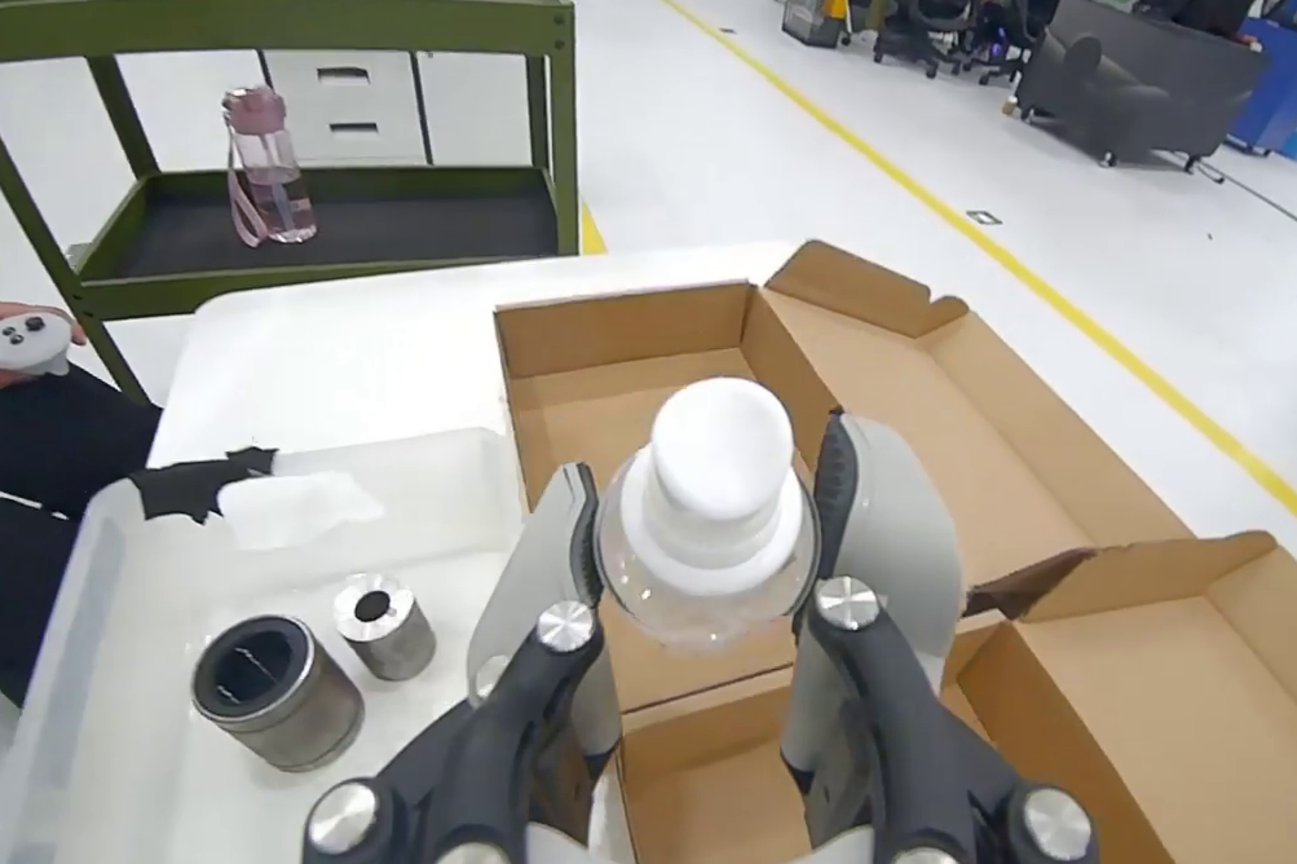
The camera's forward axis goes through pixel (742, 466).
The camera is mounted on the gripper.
> Please provide the camera-relative position of the smaller metal cylinder as an (x, y, z) triple in centimeters, using the convention x right, y down, z forward.
(-17.2, 8.1, 30.4)
> In the camera's frame, with x right, y down, z forward, what is the (x, y, z) position of the large dark-bored metal bushing in centimeters?
(-19.4, 9.8, 26.0)
